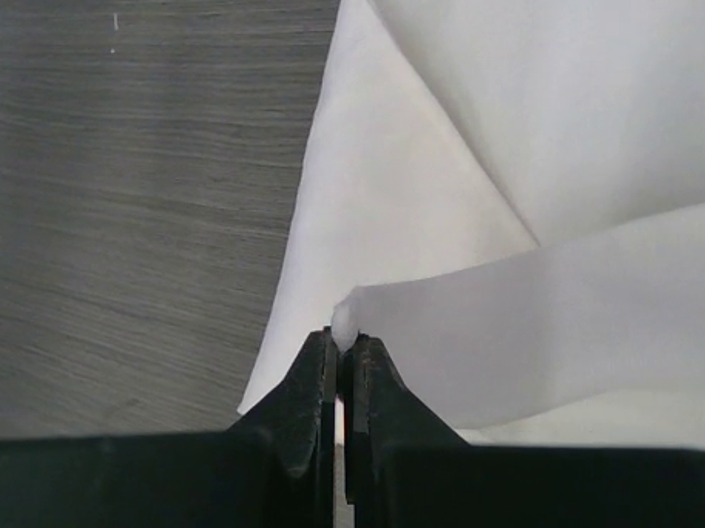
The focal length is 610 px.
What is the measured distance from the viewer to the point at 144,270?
0.356 metres

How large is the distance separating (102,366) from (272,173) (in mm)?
167

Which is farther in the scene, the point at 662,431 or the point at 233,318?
the point at 233,318

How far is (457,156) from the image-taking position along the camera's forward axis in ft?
0.836

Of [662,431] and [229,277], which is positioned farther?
[229,277]

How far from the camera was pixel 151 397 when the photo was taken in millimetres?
351

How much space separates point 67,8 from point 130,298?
0.195m

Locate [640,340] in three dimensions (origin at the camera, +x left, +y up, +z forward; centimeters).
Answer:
(-9.2, -2.4, 19.0)

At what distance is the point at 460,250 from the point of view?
10.24 inches

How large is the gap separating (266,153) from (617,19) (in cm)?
17.4

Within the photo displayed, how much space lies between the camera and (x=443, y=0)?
0.892ft

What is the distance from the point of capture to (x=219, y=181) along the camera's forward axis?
0.332m

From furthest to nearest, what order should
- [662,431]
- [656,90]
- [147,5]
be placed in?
[147,5]
[656,90]
[662,431]

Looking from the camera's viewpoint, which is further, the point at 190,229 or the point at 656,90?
the point at 190,229

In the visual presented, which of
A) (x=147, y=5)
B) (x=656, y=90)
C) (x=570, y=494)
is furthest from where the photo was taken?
(x=147, y=5)

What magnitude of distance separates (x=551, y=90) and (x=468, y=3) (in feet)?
0.181

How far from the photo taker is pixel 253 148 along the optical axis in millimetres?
321

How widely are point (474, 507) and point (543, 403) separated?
185 millimetres

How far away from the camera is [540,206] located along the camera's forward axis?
250mm

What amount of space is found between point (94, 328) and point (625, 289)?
0.311 metres

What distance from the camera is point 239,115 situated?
0.326 meters

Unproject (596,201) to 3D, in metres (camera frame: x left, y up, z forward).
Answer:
(-0.098, 0.025, 0.240)

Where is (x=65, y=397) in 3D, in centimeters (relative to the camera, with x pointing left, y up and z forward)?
(18.4, -8.6, 38.6)
